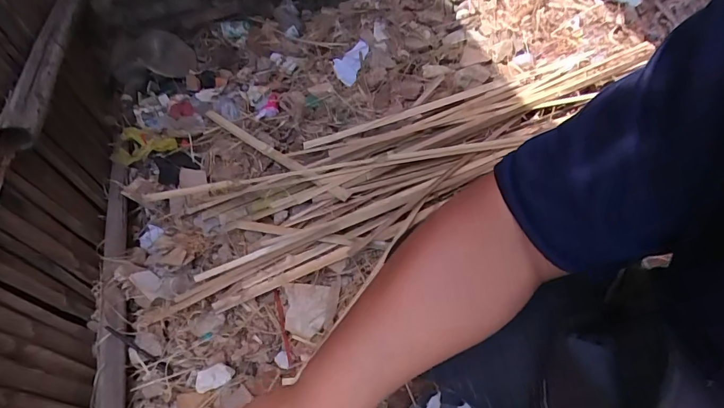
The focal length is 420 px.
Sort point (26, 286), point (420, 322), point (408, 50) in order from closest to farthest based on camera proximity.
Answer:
point (420, 322)
point (26, 286)
point (408, 50)

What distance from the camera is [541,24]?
4.261 ft

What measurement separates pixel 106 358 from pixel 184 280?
0.705ft

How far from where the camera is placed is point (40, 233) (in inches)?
30.39

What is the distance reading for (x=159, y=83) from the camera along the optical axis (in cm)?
128.6

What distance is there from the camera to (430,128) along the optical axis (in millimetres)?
1002

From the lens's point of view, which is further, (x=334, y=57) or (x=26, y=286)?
(x=334, y=57)

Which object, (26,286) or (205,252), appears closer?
(26,286)

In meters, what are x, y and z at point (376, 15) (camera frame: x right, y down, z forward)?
(0.048, -0.640, 1.444)

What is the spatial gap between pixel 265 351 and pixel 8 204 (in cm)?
51.0

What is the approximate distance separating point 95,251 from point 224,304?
327 mm

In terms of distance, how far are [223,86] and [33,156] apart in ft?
1.844

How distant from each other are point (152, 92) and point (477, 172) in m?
0.994

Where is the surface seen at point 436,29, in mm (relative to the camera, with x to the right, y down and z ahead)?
(236, -551, 1341)

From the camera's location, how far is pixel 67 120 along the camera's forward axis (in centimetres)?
101.8

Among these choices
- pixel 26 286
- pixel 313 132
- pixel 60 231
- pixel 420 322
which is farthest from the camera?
pixel 313 132

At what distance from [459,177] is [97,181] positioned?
859 millimetres

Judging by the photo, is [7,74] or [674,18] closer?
[7,74]

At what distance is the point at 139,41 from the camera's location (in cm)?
129.2

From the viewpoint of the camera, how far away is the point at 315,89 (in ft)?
3.991

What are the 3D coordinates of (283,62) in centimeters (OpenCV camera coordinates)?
(-24.7, -44.5, 134.1)

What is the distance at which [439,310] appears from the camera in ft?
1.059

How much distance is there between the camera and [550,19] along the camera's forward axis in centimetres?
130.3
